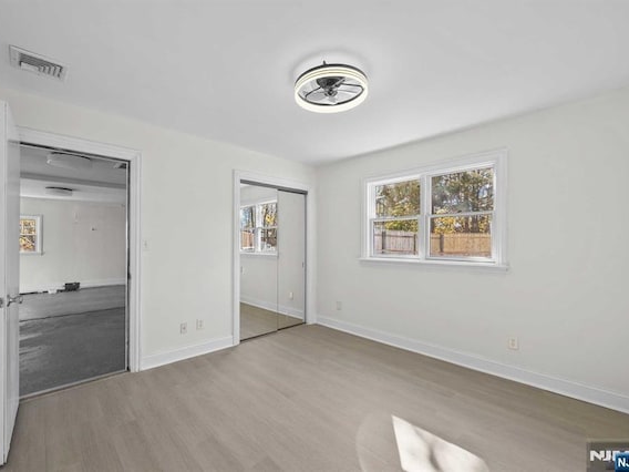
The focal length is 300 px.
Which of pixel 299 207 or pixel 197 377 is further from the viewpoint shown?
pixel 299 207

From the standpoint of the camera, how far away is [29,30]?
170cm

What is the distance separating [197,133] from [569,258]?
3859mm

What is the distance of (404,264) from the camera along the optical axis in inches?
152

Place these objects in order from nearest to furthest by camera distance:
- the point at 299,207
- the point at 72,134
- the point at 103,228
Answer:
the point at 72,134 < the point at 299,207 < the point at 103,228

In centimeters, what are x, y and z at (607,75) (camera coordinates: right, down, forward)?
(214, -117, 232)

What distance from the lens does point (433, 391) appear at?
2.75 meters

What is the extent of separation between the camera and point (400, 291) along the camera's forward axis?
12.8ft

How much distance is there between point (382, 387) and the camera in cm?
282

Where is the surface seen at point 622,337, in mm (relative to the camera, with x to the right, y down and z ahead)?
(2443, 805, 2522)

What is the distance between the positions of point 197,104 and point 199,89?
293 mm

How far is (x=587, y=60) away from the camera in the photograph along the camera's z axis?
6.93 ft

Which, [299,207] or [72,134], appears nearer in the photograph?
[72,134]

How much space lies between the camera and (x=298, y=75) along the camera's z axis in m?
2.21

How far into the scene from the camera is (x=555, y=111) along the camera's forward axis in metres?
2.81

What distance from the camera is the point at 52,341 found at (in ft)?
12.2

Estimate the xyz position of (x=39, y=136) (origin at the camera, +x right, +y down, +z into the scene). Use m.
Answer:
(-2.36, -0.85, 2.51)

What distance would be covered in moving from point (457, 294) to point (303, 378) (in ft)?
6.19

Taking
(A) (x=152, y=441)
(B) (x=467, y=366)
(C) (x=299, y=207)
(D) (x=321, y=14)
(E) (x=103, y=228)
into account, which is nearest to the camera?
(D) (x=321, y=14)

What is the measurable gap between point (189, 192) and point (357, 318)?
279 cm

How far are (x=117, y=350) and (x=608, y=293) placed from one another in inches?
193

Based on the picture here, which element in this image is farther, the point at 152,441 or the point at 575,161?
the point at 575,161

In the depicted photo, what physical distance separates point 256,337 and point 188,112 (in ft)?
9.44
